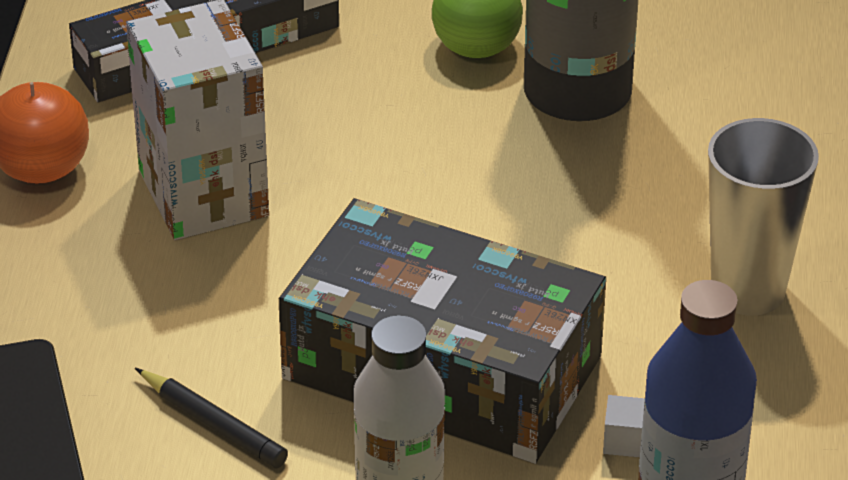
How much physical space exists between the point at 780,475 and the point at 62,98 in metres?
0.536

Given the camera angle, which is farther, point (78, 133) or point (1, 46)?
point (1, 46)

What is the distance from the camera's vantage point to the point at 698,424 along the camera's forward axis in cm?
150.5

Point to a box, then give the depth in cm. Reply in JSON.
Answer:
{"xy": [471, 311], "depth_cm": 165.7}

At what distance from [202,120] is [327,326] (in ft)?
0.577

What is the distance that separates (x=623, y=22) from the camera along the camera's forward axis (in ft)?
6.097

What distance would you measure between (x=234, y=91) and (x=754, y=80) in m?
0.399

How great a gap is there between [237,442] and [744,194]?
341 mm

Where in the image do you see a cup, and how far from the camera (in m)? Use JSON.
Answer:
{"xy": [758, 207], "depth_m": 1.685}

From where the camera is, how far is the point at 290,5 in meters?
1.945

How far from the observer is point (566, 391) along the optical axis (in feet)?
5.491

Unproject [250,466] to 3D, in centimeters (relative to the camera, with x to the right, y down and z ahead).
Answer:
(-10.4, 13.5, 165.6)

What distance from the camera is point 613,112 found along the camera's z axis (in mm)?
1906

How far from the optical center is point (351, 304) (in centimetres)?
166.2

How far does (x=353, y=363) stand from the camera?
1.673 meters

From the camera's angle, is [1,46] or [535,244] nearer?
[535,244]

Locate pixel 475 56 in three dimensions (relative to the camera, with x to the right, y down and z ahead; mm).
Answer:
(36, -128, 1937)

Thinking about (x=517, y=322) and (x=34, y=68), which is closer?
(x=517, y=322)

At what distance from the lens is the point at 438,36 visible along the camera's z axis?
1942mm
